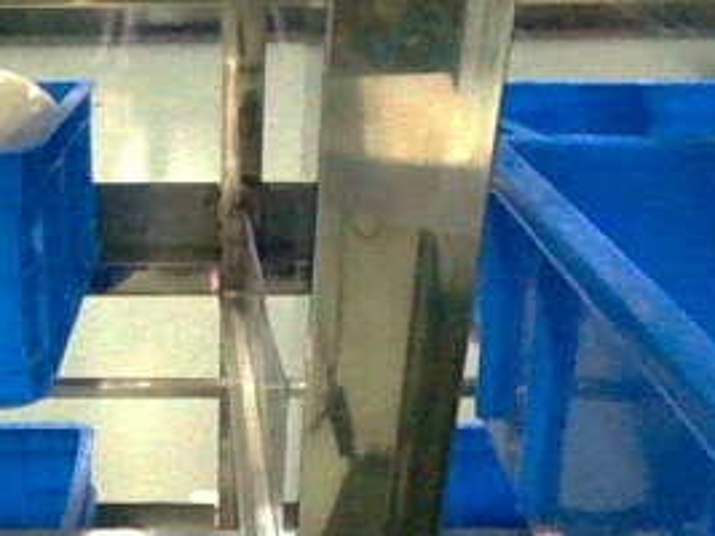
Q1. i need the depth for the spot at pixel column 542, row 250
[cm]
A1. 48.3

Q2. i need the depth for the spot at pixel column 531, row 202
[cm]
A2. 50.9

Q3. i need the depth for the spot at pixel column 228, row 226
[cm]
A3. 102.3

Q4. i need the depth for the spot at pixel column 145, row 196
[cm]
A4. 103.2

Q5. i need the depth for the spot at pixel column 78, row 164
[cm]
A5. 89.2

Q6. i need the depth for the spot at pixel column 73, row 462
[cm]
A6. 113.7

